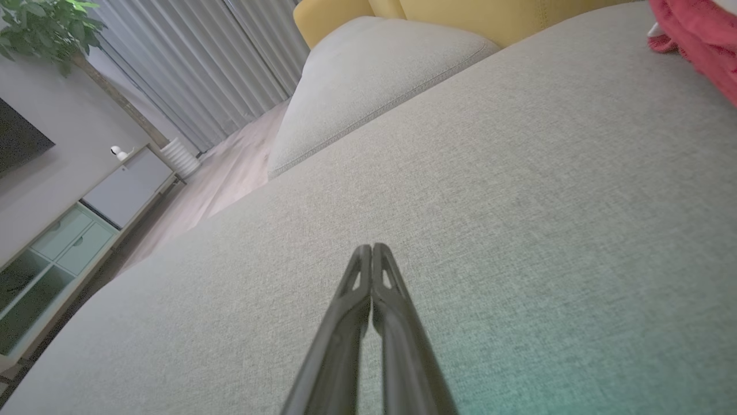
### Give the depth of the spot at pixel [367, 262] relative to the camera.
92 millimeters, roughly.

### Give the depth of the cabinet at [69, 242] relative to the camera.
1708 millimeters, roughly.

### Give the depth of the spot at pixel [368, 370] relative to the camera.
143 millimeters, roughly.

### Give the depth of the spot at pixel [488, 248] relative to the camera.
159 millimeters, roughly.

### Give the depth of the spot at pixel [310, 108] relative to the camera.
694 millimeters, roughly.

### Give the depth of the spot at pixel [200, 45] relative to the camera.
3009 millimeters, roughly.

